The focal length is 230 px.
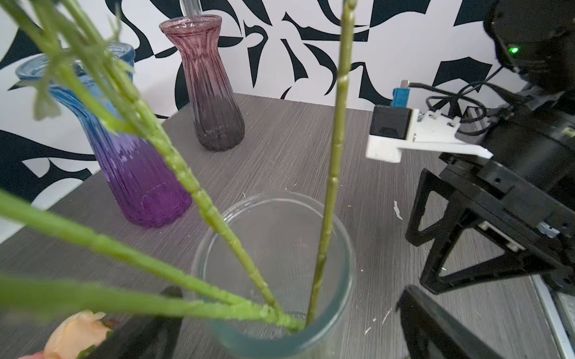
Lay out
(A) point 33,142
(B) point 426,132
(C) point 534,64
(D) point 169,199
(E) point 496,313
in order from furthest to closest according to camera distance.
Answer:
1. (A) point 33,142
2. (D) point 169,199
3. (E) point 496,313
4. (B) point 426,132
5. (C) point 534,64

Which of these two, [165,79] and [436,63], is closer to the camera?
[436,63]

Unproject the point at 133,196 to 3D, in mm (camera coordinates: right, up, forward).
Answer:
(-210, -21, 311)

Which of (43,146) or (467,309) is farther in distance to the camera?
(43,146)

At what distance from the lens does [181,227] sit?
0.354 metres

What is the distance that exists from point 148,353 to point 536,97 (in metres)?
0.273

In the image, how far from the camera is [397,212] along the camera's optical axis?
350mm

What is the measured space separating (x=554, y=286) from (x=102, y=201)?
0.648 meters

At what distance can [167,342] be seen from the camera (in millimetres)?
88

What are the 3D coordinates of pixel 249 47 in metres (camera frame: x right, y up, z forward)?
(-0.110, 0.352, 0.634)

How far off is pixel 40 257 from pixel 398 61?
747mm

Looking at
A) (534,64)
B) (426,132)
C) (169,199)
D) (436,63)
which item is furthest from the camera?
(436,63)

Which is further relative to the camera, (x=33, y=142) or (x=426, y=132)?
(x=33, y=142)

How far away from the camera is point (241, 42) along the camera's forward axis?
0.632m

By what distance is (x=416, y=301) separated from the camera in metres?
0.085

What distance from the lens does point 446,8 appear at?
1.441 ft

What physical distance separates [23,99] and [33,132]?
0.165 ft

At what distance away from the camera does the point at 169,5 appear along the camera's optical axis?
56.7cm

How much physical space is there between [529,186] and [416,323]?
13.5 cm

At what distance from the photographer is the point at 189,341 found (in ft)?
0.826

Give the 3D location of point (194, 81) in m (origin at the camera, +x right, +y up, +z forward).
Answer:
(-0.164, 0.162, 0.394)

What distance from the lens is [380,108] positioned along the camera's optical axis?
0.646 ft

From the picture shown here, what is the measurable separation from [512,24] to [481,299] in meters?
0.266
